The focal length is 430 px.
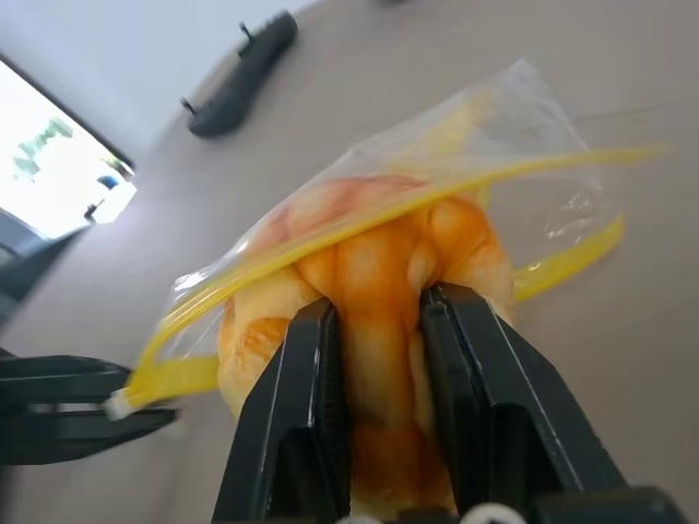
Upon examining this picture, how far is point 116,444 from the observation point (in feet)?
0.440

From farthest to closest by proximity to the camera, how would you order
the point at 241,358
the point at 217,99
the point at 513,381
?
the point at 217,99, the point at 241,358, the point at 513,381

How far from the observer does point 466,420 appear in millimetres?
62

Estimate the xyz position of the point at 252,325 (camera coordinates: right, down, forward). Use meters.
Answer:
(-0.020, 0.014, 0.093)

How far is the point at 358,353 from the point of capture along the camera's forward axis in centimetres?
8.0

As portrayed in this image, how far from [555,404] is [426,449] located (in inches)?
0.98

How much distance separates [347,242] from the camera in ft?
0.293

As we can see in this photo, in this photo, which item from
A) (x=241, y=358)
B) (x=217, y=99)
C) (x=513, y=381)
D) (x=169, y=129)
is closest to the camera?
(x=513, y=381)

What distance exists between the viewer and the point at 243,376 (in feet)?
0.291

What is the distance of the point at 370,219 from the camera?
8.9 cm

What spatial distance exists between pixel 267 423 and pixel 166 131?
0.704 m

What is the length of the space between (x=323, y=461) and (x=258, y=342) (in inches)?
1.34

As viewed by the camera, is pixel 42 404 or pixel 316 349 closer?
pixel 316 349

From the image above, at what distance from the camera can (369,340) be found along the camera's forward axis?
0.080m

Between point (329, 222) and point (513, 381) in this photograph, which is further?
point (329, 222)

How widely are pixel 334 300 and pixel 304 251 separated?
0.013 metres

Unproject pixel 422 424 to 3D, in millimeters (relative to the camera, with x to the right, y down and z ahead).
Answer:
(13, 28, 74)

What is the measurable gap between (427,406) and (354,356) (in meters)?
0.016

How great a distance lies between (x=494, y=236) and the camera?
0.102 m

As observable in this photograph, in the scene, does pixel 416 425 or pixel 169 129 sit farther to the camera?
pixel 169 129

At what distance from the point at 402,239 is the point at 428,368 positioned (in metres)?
0.027

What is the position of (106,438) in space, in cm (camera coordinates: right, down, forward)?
(-7.4, 5.5, 13.1)

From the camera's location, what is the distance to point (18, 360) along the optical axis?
5.55 inches
